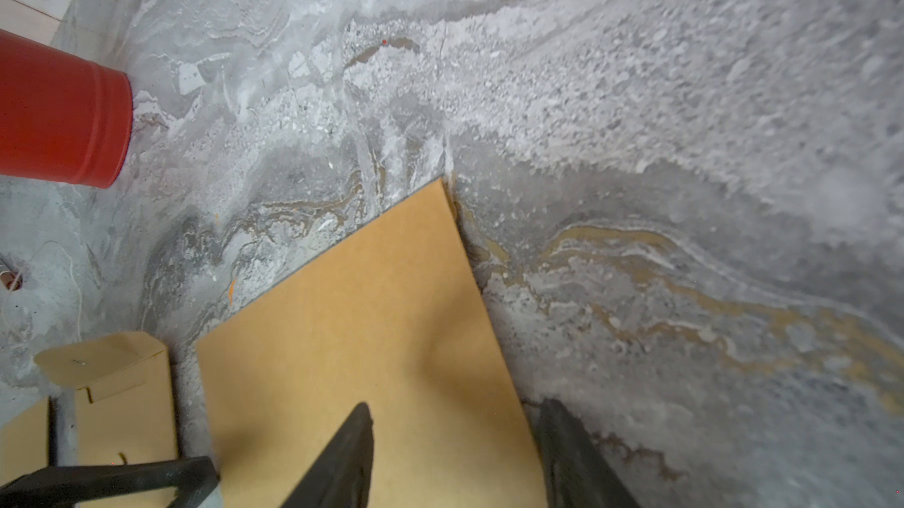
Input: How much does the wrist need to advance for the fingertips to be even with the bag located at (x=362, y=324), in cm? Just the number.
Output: 3.8
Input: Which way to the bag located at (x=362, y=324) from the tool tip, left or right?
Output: left
